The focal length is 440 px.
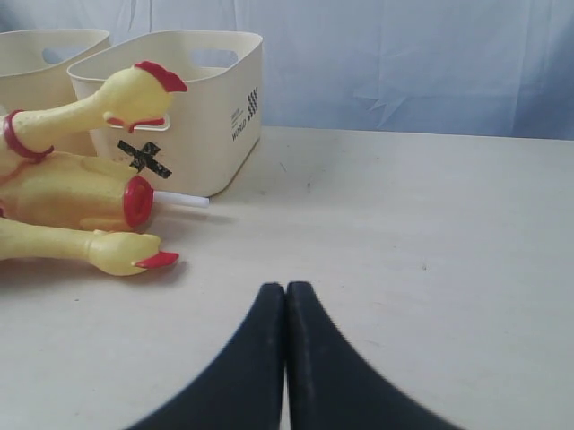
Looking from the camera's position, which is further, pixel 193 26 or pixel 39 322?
pixel 193 26

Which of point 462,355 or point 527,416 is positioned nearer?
point 527,416

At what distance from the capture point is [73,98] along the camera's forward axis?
0.518 metres

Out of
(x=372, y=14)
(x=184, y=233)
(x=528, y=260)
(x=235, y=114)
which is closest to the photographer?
(x=528, y=260)

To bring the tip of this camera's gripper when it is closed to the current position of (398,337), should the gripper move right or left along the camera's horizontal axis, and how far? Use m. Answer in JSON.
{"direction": "right", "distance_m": 0.087}

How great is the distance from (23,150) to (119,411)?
9.83 inches

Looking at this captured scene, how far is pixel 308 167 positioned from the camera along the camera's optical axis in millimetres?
580

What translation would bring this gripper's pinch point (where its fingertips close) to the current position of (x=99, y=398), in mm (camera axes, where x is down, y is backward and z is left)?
(106, -185, 127)

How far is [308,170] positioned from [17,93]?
33.8 centimetres

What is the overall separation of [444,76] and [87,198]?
0.585 meters

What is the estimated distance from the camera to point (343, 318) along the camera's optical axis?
359 millimetres

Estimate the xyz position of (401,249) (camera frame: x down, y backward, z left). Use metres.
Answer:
(0.052, -0.431, -0.113)

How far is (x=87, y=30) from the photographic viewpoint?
2.113 feet

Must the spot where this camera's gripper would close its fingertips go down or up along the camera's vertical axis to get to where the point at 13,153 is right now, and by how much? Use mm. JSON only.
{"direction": "up", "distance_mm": 71}

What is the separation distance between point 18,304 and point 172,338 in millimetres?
146

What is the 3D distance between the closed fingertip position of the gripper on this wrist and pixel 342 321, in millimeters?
251

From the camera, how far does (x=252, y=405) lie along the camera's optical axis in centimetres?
6.4

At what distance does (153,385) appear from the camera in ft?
1.024

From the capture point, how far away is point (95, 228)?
1.414 ft

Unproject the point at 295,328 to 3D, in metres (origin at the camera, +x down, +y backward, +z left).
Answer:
(0.027, -0.091, -0.002)

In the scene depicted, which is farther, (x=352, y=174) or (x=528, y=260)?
(x=352, y=174)

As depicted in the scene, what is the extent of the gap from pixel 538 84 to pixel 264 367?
2.554ft

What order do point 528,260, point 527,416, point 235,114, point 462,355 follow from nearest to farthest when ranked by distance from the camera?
1. point 527,416
2. point 462,355
3. point 528,260
4. point 235,114

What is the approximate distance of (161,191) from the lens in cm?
49.2

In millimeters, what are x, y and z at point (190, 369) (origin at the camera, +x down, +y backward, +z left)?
(126, -322, 69)

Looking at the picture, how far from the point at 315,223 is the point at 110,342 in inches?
8.91

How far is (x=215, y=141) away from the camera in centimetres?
48.1
